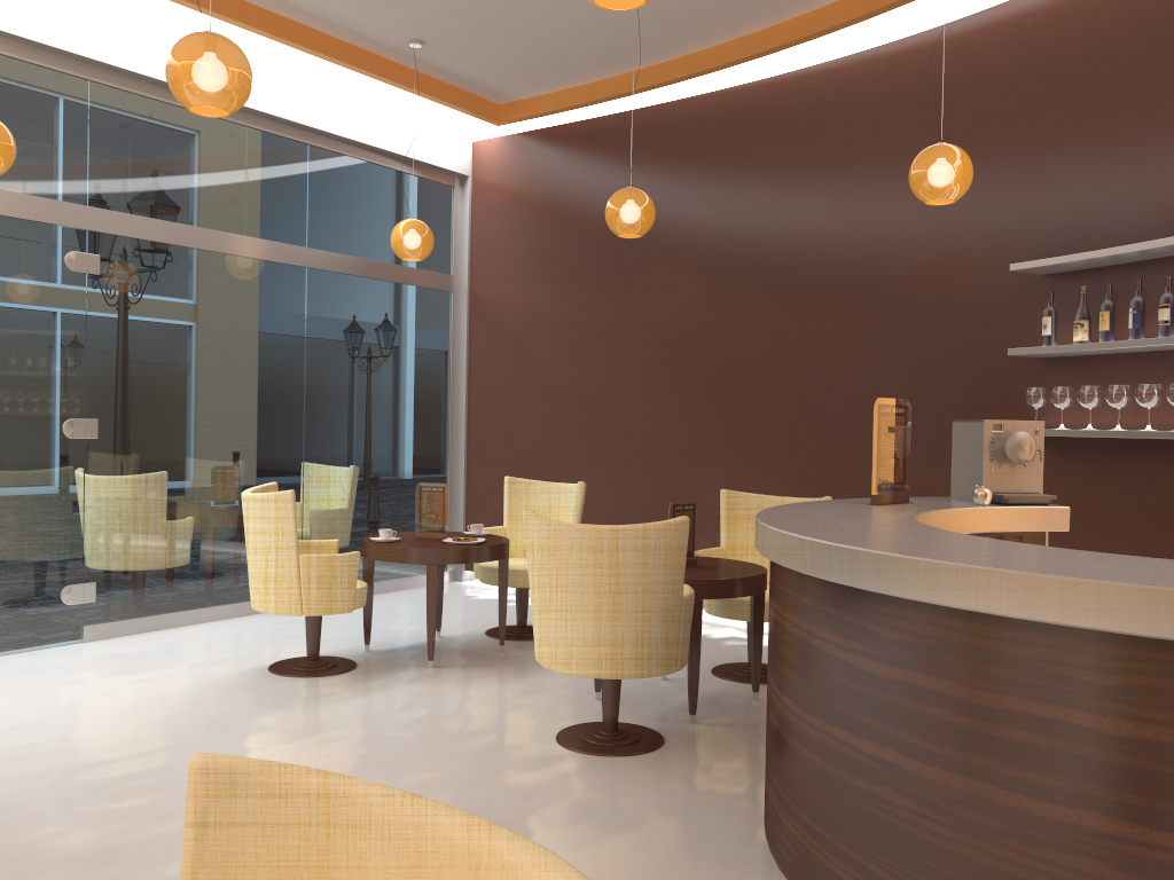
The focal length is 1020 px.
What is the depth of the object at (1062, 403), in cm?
522.3
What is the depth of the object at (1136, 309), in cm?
484.2
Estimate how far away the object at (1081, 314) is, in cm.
512.8
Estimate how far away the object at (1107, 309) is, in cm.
499.6
